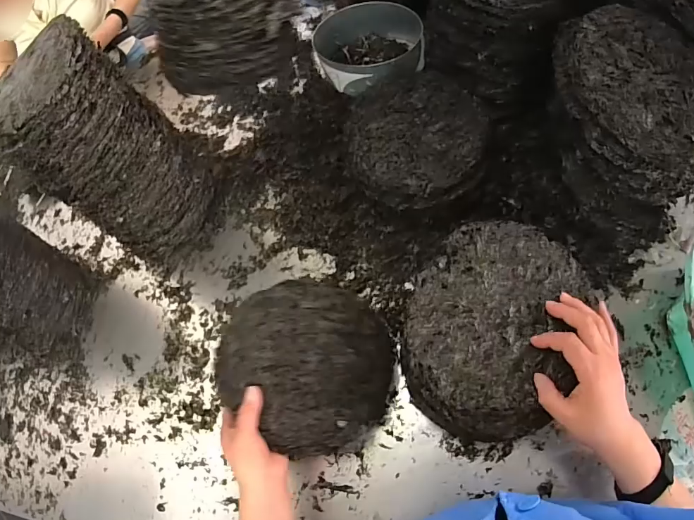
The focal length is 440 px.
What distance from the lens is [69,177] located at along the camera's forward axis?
1.546 feet

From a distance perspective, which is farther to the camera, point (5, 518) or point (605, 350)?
point (5, 518)

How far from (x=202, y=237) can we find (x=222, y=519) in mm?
446

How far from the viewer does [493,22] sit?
510mm

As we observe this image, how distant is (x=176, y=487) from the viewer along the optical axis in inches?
20.24

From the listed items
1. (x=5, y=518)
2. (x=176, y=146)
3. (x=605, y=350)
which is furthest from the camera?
(x=5, y=518)

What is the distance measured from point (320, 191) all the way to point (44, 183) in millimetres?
403

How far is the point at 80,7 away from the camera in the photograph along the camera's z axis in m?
0.89

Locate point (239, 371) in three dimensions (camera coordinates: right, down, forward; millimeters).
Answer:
(-118, 125, 464)

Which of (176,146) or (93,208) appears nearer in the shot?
(93,208)

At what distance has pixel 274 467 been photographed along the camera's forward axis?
41.8 centimetres

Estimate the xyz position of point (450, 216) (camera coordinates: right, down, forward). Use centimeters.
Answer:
(14.3, -5.9, 58.4)

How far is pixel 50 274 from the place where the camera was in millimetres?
632

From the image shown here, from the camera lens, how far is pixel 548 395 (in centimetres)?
35.9

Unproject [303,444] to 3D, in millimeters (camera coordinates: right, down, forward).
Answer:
(-41, 199, 439)

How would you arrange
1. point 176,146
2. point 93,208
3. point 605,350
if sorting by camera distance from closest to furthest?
point 605,350 → point 93,208 → point 176,146

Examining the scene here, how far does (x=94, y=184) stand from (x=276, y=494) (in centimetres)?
45.0

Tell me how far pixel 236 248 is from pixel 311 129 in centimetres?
23.5

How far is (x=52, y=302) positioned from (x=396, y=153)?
61.2 cm

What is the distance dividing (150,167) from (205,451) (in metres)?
0.41

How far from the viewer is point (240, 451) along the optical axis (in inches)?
16.17

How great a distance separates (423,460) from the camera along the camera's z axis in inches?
18.57
